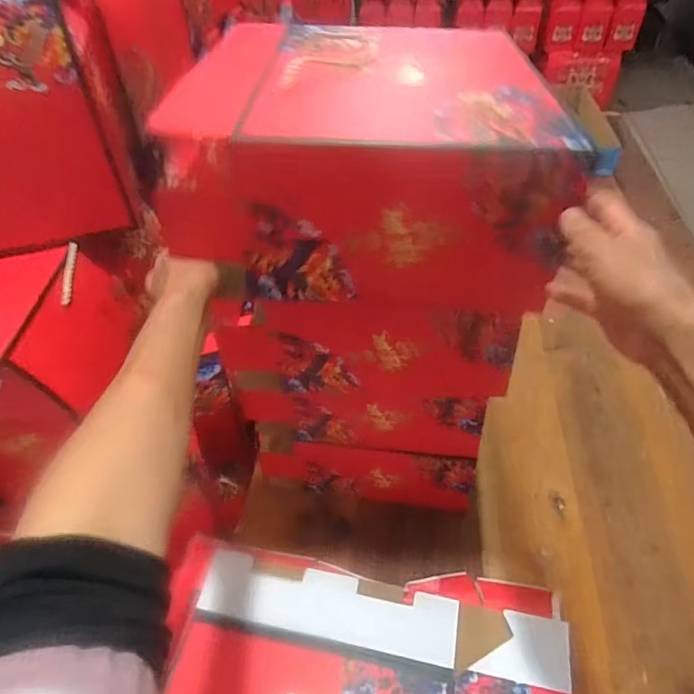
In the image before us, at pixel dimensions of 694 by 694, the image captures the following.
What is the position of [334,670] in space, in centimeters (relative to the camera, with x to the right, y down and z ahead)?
(-1.6, 41.0, 65.3)

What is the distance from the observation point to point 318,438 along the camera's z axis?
2.290 feet

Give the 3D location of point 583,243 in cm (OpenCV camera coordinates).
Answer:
(14.9, -6.5, 32.4)

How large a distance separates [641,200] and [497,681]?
1.292 meters

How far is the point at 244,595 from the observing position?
2.312 feet

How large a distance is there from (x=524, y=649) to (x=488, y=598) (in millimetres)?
71

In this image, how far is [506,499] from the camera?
817 mm

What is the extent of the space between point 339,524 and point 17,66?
69.5 centimetres

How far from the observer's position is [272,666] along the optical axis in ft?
2.150

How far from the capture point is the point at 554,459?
0.865 m

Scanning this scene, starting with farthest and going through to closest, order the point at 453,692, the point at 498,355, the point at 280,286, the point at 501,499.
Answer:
the point at 501,499 → the point at 453,692 → the point at 498,355 → the point at 280,286

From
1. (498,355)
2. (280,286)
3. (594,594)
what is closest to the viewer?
(280,286)

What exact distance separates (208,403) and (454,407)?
1.298ft

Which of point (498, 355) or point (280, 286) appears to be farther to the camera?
point (498, 355)

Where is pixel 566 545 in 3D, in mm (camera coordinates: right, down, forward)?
(327, 296, 766)

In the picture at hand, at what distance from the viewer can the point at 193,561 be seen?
713 mm

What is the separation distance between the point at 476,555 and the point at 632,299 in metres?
0.579

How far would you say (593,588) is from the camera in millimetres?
726

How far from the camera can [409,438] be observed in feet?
2.218

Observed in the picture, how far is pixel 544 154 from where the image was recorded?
13.74 inches

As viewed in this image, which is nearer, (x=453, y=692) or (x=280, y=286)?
(x=280, y=286)

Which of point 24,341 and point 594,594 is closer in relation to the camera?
point 24,341

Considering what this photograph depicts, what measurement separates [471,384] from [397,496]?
27.5 centimetres
